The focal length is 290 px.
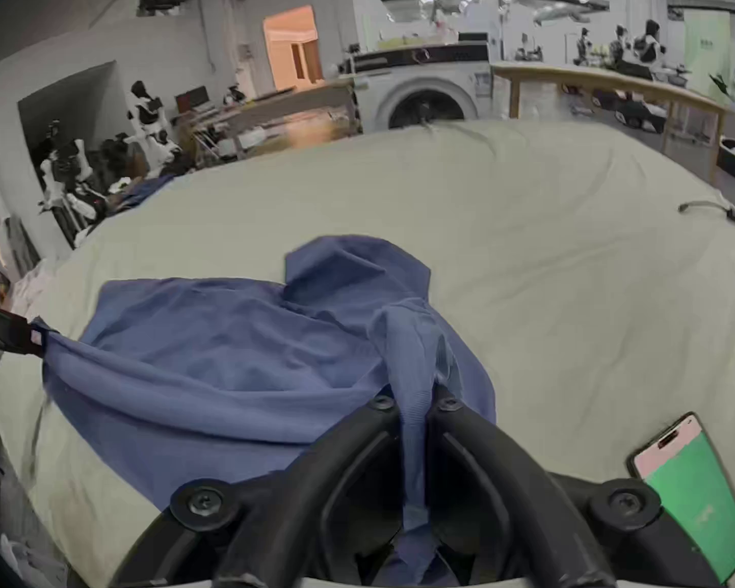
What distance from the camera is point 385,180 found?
497 millimetres

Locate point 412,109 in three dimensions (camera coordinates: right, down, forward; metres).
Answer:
(0.174, -0.796, 1.073)

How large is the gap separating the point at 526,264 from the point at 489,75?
1.088 meters

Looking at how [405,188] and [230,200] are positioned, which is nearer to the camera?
[405,188]

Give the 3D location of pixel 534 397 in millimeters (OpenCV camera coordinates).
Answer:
(120, 81, 183)

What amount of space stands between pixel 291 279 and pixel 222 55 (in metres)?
6.418

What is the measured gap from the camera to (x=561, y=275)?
0.253 meters

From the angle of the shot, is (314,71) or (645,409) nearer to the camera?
(645,409)

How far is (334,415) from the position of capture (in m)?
0.172

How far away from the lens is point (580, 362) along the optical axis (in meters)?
0.187

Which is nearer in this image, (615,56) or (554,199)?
(554,199)

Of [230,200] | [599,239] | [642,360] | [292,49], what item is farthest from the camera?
[292,49]

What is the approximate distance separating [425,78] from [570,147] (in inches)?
29.35

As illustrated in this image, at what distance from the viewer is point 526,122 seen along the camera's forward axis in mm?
663

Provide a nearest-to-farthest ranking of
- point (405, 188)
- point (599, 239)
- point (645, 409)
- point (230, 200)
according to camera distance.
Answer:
point (645, 409) < point (599, 239) < point (405, 188) < point (230, 200)

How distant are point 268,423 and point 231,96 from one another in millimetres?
3975

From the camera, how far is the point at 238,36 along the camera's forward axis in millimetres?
3848

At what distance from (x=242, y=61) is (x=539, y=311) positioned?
6.646 m

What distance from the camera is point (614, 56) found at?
88.63 inches

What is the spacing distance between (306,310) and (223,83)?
638.7 centimetres

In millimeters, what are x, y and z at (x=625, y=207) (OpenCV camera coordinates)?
(383, -121, 301)

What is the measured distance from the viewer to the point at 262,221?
1.578 feet

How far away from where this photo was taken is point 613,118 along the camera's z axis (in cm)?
243.4
